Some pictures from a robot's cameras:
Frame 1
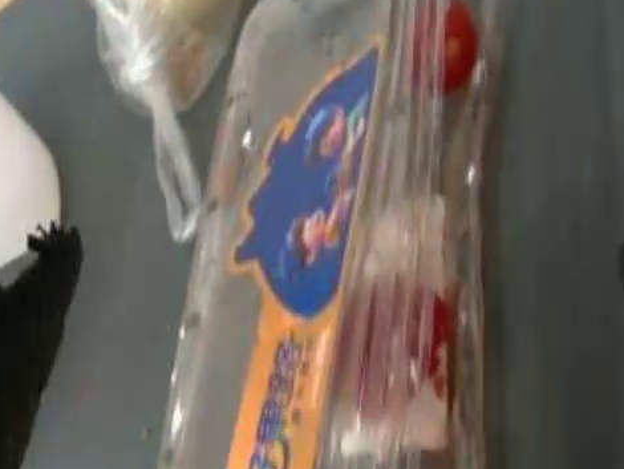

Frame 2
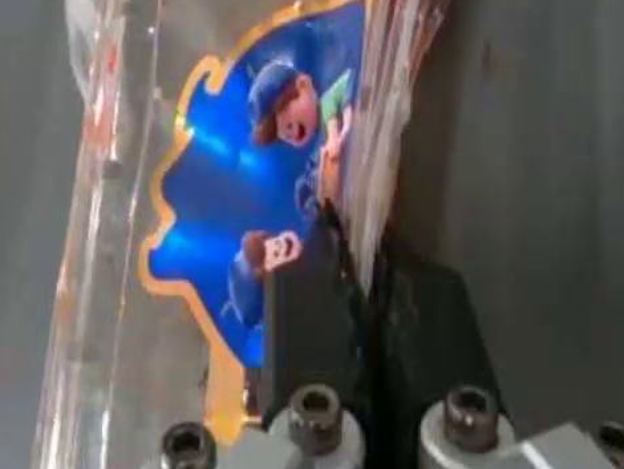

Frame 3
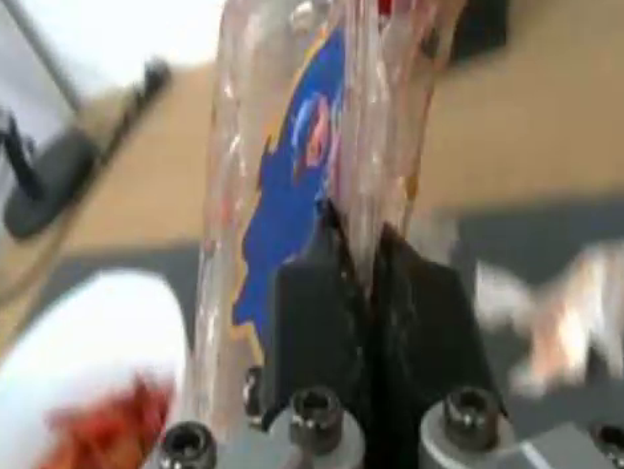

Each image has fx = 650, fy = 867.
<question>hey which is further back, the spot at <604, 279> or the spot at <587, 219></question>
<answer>the spot at <587, 219></answer>
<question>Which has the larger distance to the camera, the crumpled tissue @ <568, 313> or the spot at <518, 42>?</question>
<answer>the spot at <518, 42></answer>
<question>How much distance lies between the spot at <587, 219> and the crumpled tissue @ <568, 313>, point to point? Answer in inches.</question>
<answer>about 2.9 in</answer>
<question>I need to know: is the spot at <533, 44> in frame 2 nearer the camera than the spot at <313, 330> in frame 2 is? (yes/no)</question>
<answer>no</answer>
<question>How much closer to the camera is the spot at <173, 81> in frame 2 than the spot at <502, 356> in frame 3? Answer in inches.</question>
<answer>8.5 in</answer>
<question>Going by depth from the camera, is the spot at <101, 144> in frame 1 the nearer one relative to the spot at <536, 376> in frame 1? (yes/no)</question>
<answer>no</answer>
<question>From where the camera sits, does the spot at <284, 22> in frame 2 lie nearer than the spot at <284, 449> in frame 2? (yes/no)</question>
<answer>no</answer>
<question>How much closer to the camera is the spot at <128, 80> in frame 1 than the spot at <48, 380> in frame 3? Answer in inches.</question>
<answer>7.3 in</answer>
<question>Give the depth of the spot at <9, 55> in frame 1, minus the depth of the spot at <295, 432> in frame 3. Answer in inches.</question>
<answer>16.0 in</answer>
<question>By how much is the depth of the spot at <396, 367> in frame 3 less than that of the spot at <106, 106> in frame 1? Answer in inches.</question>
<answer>10.3 in</answer>
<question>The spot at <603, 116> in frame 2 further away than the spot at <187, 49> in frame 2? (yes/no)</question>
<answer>no</answer>
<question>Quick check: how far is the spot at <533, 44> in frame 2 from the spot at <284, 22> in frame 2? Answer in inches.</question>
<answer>about 2.3 in</answer>
